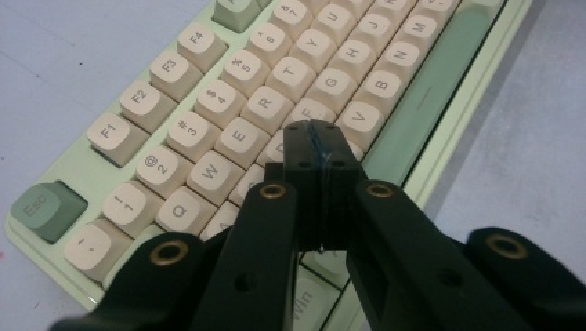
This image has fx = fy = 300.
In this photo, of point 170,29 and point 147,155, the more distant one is point 170,29.
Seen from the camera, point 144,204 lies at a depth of 113 millimetres.
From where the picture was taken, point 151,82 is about 136 millimetres away.
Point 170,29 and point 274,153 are 137 millimetres apart.
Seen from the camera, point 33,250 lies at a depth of 117 millimetres.
